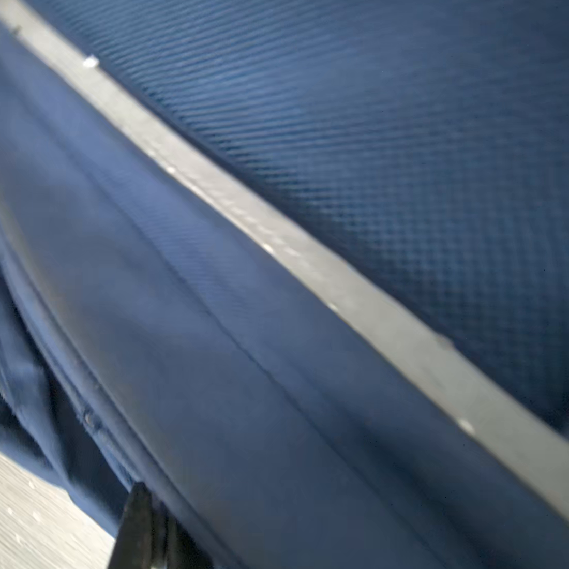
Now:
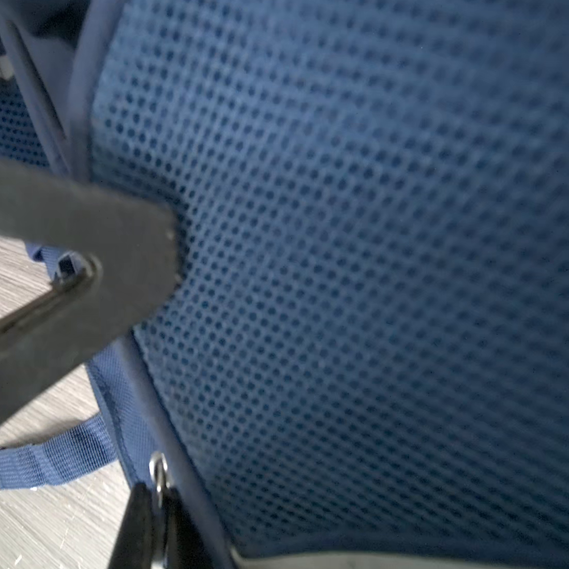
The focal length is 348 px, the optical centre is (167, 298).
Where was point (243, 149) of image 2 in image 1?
out of view
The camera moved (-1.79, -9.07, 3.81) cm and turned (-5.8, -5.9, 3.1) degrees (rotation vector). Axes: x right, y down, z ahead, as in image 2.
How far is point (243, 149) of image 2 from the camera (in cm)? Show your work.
Same point in image 1: out of view, so can't triangulate
Estimated depth ≈ 5.5 cm
